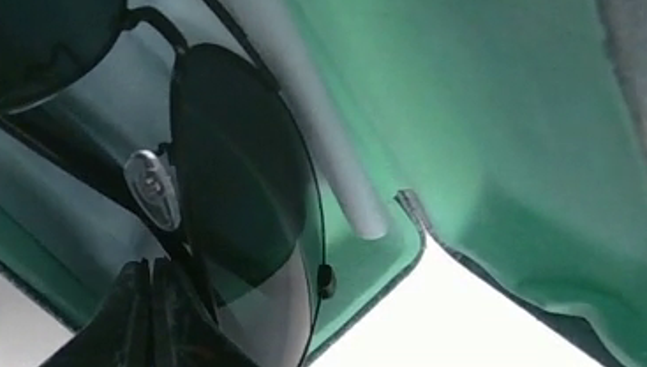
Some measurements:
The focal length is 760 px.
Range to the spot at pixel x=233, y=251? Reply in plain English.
The camera sees the spot at pixel x=233, y=251 at a depth of 13.8 cm.
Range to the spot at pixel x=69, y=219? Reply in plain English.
The camera sees the spot at pixel x=69, y=219 at a depth of 13.2 cm.
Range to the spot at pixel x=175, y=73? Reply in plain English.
The camera sees the spot at pixel x=175, y=73 at a depth of 13.2 cm.
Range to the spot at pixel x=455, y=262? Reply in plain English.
The camera sees the spot at pixel x=455, y=262 at a depth of 20.4 cm.
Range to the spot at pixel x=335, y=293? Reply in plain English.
The camera sees the spot at pixel x=335, y=293 at a depth of 17.7 cm.
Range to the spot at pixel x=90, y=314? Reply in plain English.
The camera sees the spot at pixel x=90, y=314 at a depth of 14.3 cm.
